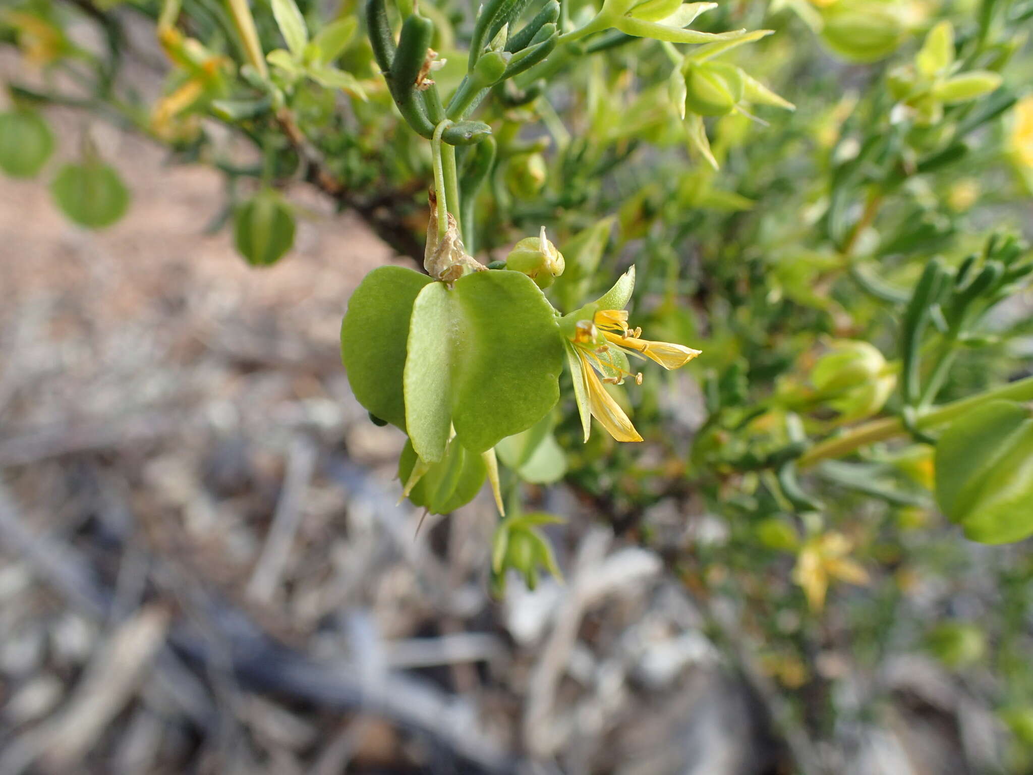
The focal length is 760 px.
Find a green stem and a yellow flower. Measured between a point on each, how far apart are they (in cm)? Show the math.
Green stem: pixel (440, 179), depth ≈ 5.0 cm
Yellow flower: pixel (613, 366), depth ≈ 6.0 cm
Difference in the image plane ≈ 1.7 cm
Depth difference = 6.0 - 5.0 = 1.0 cm
Straight-line distance = sqrt(difference in the image plane^2 + depth difference^2) = sqrt(1.7^2 + 1.0^2) = 2.0 cm
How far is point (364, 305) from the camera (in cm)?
5.3
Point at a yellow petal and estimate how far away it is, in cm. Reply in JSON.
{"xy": [657, 350], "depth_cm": 6.2}
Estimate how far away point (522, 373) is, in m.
0.053
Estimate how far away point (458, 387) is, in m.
0.054
